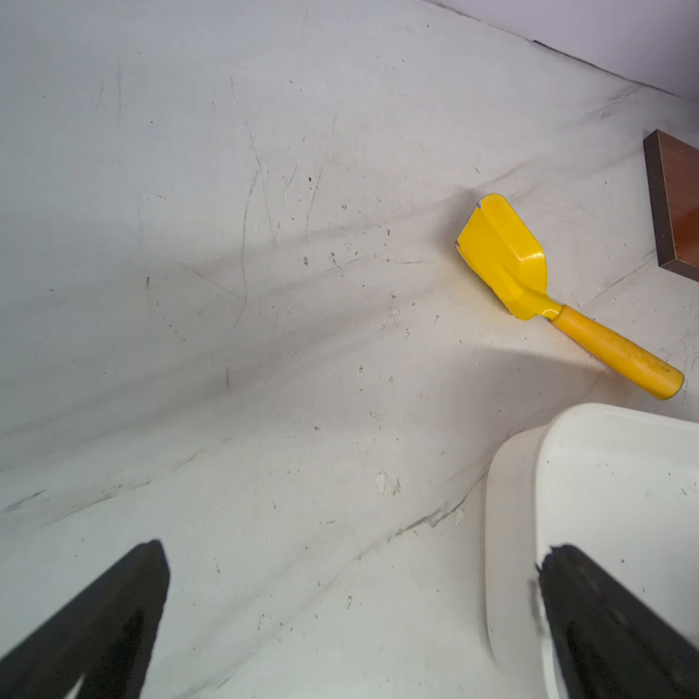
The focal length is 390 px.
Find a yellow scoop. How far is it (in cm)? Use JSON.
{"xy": [499, 249], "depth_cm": 29.5}
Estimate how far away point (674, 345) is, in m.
0.355
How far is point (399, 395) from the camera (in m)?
0.259
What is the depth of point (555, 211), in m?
0.356
